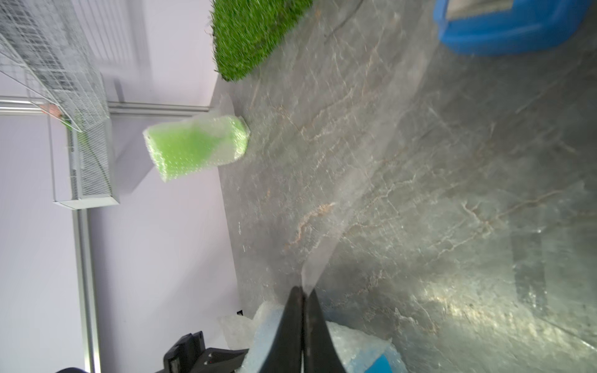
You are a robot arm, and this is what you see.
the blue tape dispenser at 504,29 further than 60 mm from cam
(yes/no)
yes

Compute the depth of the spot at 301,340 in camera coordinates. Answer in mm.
It's about 74 mm away.

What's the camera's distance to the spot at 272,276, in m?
It's 0.437 m away.

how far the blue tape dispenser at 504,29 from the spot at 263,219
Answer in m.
Straight line: 0.411 m.

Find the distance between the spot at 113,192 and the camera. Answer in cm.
It's roughly 55.7 cm from the lens.

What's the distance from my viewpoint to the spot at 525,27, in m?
About 0.091 m from the camera.

